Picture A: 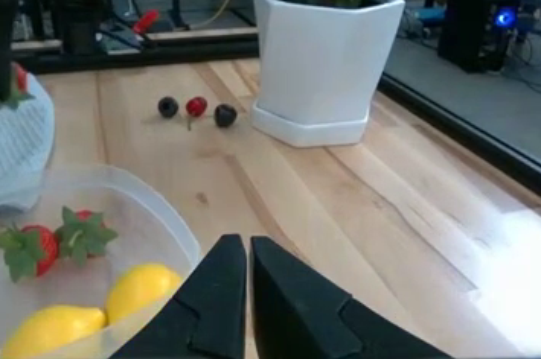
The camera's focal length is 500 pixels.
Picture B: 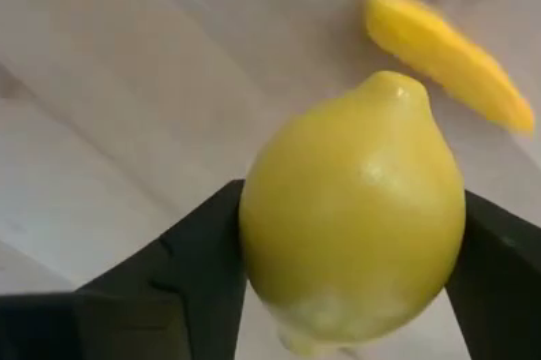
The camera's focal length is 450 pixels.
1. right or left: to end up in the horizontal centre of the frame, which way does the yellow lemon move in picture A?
Right
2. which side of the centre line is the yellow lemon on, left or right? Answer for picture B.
Right
